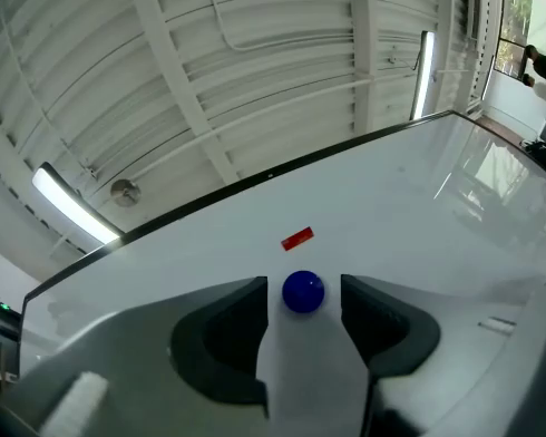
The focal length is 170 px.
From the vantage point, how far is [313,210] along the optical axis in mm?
157

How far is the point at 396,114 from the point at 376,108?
479 mm

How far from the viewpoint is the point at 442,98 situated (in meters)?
1.469

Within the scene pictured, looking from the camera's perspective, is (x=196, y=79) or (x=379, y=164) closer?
(x=379, y=164)

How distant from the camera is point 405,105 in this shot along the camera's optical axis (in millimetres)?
1522

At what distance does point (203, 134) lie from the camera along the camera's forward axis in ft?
3.340

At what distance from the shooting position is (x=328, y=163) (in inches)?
7.68

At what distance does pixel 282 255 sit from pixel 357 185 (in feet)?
0.355

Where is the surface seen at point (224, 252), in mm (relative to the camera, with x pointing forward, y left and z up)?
(151, 43, -31)

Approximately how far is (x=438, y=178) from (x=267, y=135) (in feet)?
4.689

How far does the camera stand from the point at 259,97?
1.094 m

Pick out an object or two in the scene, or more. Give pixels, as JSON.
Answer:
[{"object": "blue magnet", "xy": [303, 292]}]

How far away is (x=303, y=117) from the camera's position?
4.388ft

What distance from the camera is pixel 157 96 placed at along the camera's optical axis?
86.6 centimetres

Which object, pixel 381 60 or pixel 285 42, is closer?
pixel 285 42

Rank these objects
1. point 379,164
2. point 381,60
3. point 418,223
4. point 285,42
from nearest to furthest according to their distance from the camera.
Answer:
point 418,223 → point 379,164 → point 285,42 → point 381,60

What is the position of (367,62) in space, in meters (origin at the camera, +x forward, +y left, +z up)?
(0.929, -0.772, 1.342)

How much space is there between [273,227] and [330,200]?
0.063 meters
